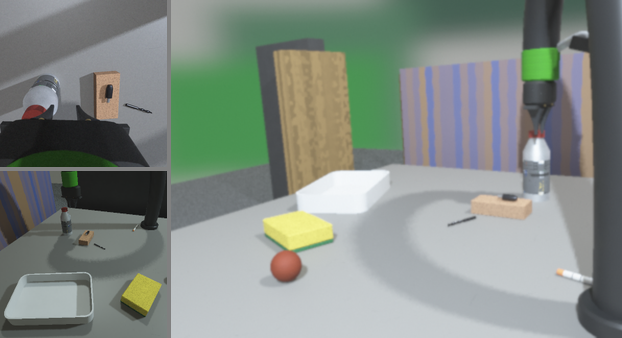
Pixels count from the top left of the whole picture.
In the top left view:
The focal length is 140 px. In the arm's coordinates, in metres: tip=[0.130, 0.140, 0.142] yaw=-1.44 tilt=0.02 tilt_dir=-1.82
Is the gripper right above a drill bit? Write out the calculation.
Drill bit: at (137, 108)
Going straight down, the gripper lands at: (64, 76)
Error right in the image ≈ 0.163 m
Error up in the image ≈ -0.070 m
Image right, in the arm's axes = (cos(yaw), sin(yaw)) = (cos(-1.44), sin(-1.44)) = (0.130, -0.991)
Image up, in the arm's axes = (-sin(yaw), cos(yaw)) = (0.991, 0.130)
Move = error right × image right + error up × image up = 0.163 × (0.130, -0.991) + (-0.070) × (0.991, 0.130) = (-0.048, -0.171) m
Goal = tip + move = (0.130, 0.140) + (-0.048, -0.171) = (0.082, -0.031) m
Distance to move = √((-0.048)² + (-0.171)²) = 0.178 m
Lined up (within 0.02 m)? 0.178 ≥ 0.02, so no
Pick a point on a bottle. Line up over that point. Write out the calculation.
Bottle: at (41, 96)
Going straight down, the gripper lands at: (64, 76)
Error right in the image ≈ -0.031 m
Error up in the image ≈ 0.000 m
Image right, in the arm's axes = (cos(yaw), sin(yaw)) = (cos(-1.44), sin(-1.44)) = (0.130, -0.991)
Image up, in the arm's axes = (-sin(yaw), cos(yaw)) = (0.991, 0.130)
Move = error right × image right + error up × image up = -0.031 × (0.130, -0.991) + 0.000 × (0.991, 0.130) = (-0.004, 0.031) m
Goal = tip + move = (0.130, 0.140) + (-0.004, 0.031) = (0.126, 0.171) m
Distance to move = √((-0.004)² + 0.031²) = 0.031 m
Lined up before the move (within 0.02 m)? 0.031 ≥ 0.02, so no
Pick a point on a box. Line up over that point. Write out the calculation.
Box: at (100, 94)
Going straight down, the gripper lands at: (64, 76)
Error right in the image ≈ 0.072 m
Error up in the image ≈ -0.031 m
Image right, in the arm's axes = (cos(yaw), sin(yaw)) = (cos(-1.44), sin(-1.44)) = (0.130, -0.991)
Image up, in the arm's axes = (-sin(yaw), cos(yaw)) = (0.991, 0.130)
Move = error right × image right + error up × image up = 0.072 × (0.130, -0.991) + (-0.031) × (0.991, 0.130) = (-0.021, -0.075) m
Goal = tip + move = (0.130, 0.140) + (-0.021, -0.075) = (0.109, 0.065) m
Distance to move = √((-0.021)² + (-0.075)²) = 0.078 m
Lined up before the move (within 0.02 m)? 0.078 ≥ 0.02, so no
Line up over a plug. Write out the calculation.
Plug: at (109, 92)
Going straight down, the gripper lands at: (64, 76)
Error right in the image ≈ 0.085 m
Error up in the image ≈ -0.021 m
Image right, in the arm's axes = (cos(yaw), sin(yaw)) = (cos(-1.44), sin(-1.44)) = (0.130, -0.991)
Image up, in the arm's axes = (-sin(yaw), cos(yaw)) = (0.991, 0.130)
Move = error right × image right + error up × image up = 0.085 × (0.130, -0.991) + (-0.021) × (0.991, 0.130) = (-0.010, -0.087) m
Goal = tip + move = (0.130, 0.140) + (-0.010, -0.087) = (0.120, 0.053) m
Distance to move = √((-0.010)² + (-0.087)²) = 0.088 m
Lined up before the move (within 0.02 m)? 0.088 ≥ 0.02, so no
